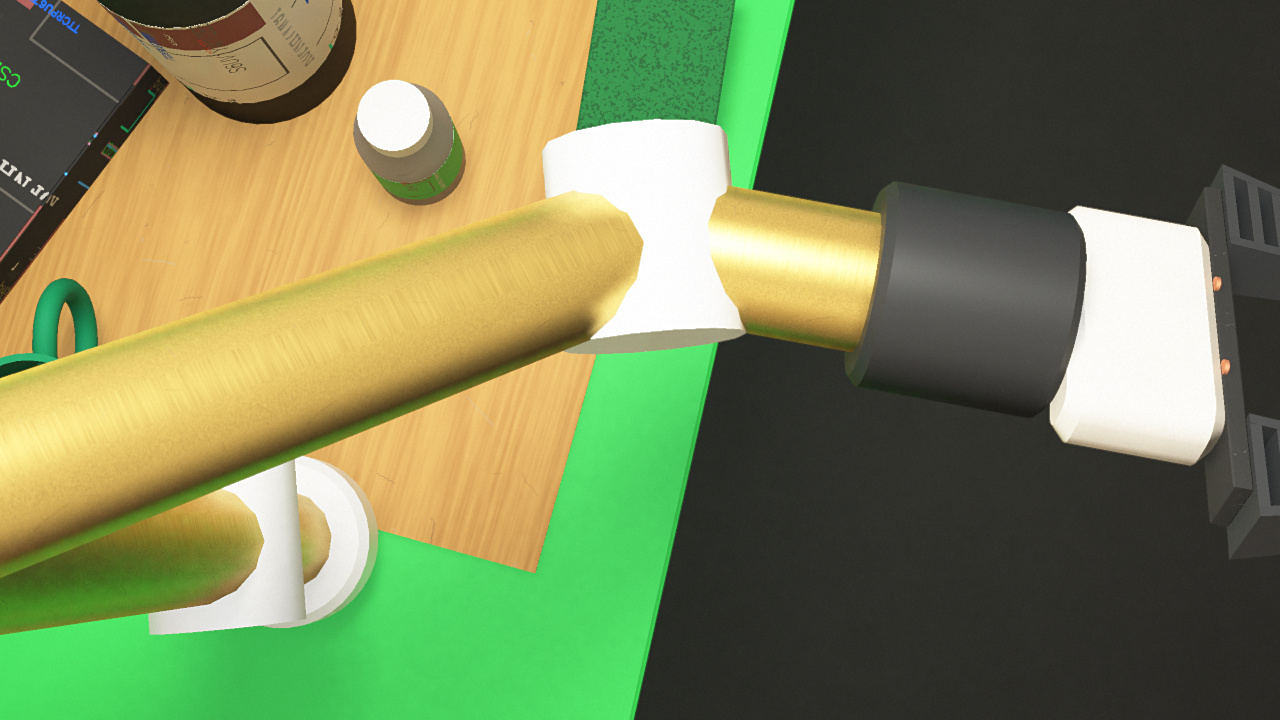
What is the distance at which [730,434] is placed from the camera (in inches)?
61.75

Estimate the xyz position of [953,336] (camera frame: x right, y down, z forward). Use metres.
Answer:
(0.092, -0.007, 0.504)

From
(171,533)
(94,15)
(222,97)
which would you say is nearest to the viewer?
(171,533)

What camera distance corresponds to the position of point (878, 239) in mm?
515

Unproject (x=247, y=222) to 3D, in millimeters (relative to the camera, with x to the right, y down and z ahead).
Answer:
(-183, -64, 799)

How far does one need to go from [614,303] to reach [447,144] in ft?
0.857

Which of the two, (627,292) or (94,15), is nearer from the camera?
(627,292)

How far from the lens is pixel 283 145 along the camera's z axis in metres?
0.803

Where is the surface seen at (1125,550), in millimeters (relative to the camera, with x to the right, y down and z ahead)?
(441, 173, 1558)

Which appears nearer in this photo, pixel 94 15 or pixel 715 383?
pixel 94 15

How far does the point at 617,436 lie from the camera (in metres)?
0.792

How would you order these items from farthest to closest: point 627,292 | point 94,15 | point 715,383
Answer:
point 715,383 > point 94,15 > point 627,292

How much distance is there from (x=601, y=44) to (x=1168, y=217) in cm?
96.4

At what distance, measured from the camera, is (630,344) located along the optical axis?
53.3 cm

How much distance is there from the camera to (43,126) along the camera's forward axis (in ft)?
2.528

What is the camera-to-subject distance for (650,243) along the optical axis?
505mm

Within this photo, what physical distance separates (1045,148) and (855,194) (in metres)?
0.183

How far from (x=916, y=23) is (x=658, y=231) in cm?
116.4

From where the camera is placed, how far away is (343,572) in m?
0.749

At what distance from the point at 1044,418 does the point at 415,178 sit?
96.0 centimetres

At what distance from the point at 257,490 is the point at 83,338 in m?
0.186

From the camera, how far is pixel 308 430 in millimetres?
438
